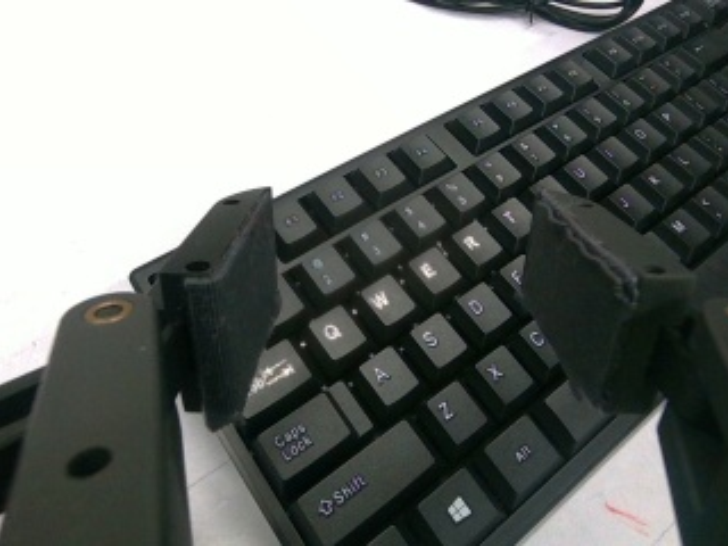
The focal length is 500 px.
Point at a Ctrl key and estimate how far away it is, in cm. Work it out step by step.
Location: (337, 513)
Endpoints: (345, 465), (383, 516)
Apparent span = sqrt((383 - 345)^2 + (516 - 465)^2) = 64 px
Real span: about 1.6 cm
Distance = focal length * real span / apparent span = 500 * 1.6 / 64 = 12.5 cm
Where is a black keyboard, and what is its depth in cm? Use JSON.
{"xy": [417, 437], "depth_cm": 13.4}
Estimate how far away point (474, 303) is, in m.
0.15
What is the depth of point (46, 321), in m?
0.16
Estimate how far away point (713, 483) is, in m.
0.06
